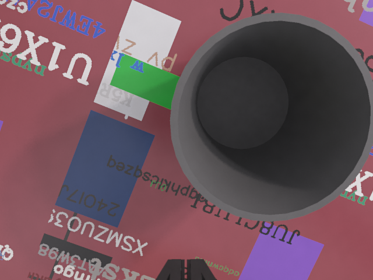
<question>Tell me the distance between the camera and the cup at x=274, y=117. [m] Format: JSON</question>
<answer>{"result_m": 0.244}</answer>
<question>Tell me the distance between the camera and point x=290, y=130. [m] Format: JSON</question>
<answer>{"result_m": 0.234}</answer>
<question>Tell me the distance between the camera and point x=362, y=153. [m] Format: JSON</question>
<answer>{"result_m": 0.172}</answer>
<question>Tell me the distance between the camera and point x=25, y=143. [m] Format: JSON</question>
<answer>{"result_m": 0.245}</answer>
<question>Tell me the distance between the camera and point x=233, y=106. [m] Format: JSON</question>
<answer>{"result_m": 0.242}</answer>
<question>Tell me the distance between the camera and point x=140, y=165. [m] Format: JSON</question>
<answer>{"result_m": 0.250}</answer>
